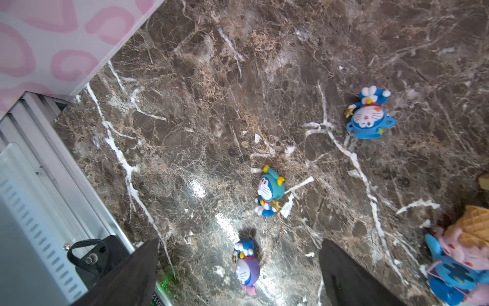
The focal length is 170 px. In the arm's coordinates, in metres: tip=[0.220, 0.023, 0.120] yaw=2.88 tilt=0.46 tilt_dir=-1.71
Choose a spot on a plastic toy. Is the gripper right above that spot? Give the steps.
Plastic toy: pixel (270, 191)
Going straight down, the gripper lands at: (245, 194)
Offset right in the picture ≈ 0.027 m
Offset up in the picture ≈ 0.010 m
Picture right, in the arm's axes = (cos(yaw), sin(yaw)) = (cos(2.88), sin(2.88)) = (-0.966, 0.259)
Picture up, in the arm's axes = (-sin(yaw), cos(yaw)) = (-0.259, -0.966)
Move = offset right × picture right + offset up × picture up = 0.027 × (-0.966, 0.259) + 0.010 × (-0.259, -0.966) = (-0.029, -0.003) m
Target = tip + move = (0.220, 0.023) + (-0.029, -0.003) = (0.191, 0.020) m
Distance to move = √((-0.029)² + (-0.003)²) = 0.029 m
Lined up (within 0.02 m)? 0.029 ≥ 0.02, so no
